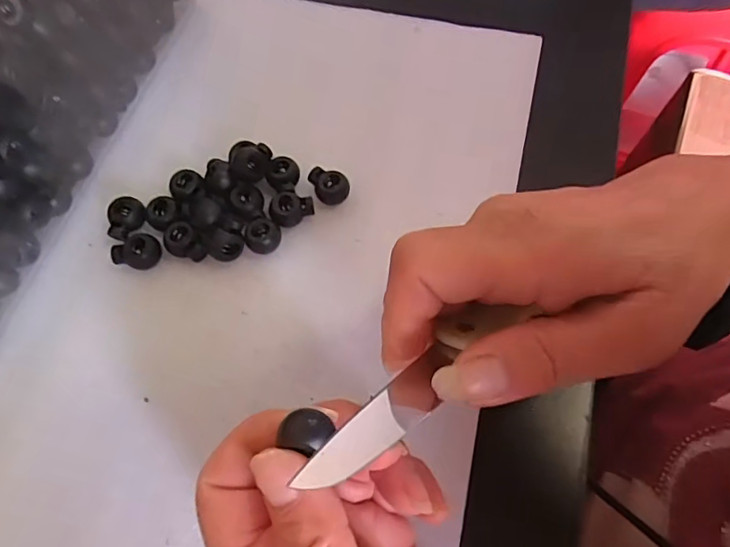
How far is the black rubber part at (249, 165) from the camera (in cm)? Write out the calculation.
Endpoints: (249, 141), (249, 183)
Actual size ~ 2.2 cm
Size in the image = 183 - 141 = 42 px
Focal length ~ 520 px
Distance from the camera = focal length * actual size / size in the image = 520 * 2.2 / 42 = 27.2 cm
